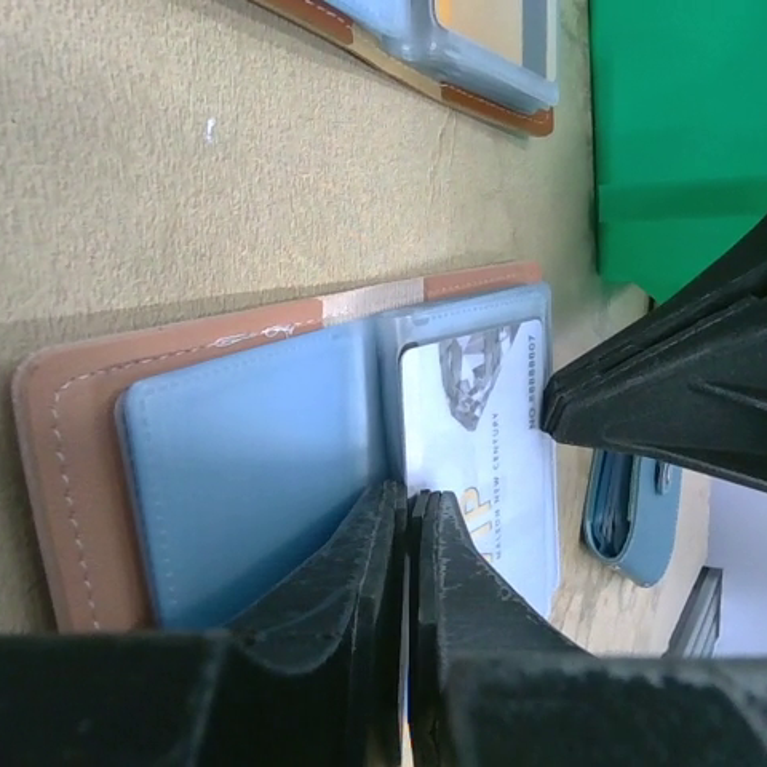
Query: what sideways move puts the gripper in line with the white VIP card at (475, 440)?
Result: right: 1.4 centimetres
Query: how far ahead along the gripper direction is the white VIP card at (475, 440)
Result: 1.8 centimetres
